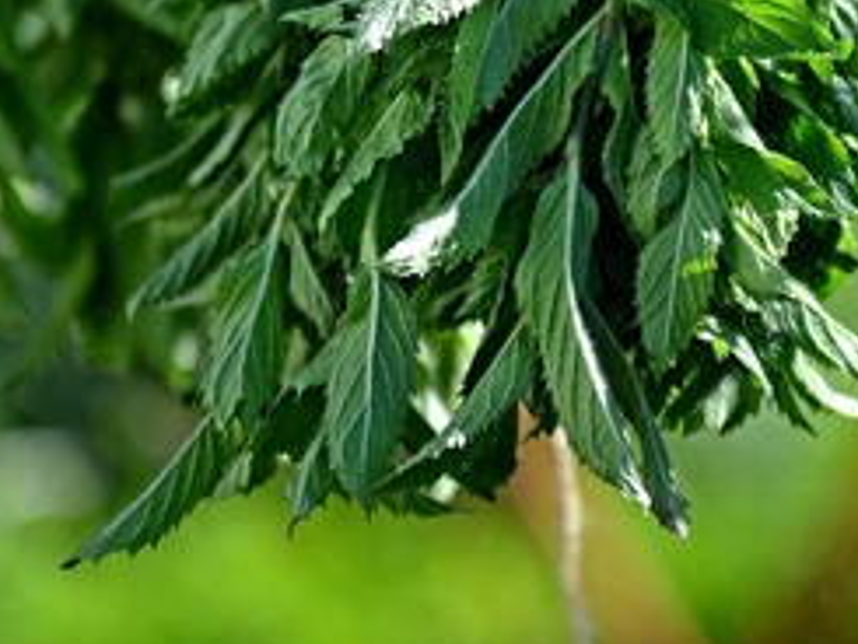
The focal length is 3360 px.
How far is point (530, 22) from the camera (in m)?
0.695
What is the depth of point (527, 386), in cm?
69.2
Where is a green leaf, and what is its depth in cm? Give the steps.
Pixel: (576, 337)
Edges: (544, 190), (625, 495)
Apparent size = sqrt((625 - 544)**2 + (495 - 190)**2) = 316 px
True size ~ 6.4 cm
Distance = focal length * true size / apparent size = 3360 * 6.4 / 316 = 68.1 cm
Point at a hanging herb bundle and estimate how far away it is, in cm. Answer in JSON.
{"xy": [576, 26], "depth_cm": 70.9}
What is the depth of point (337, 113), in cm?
71.0
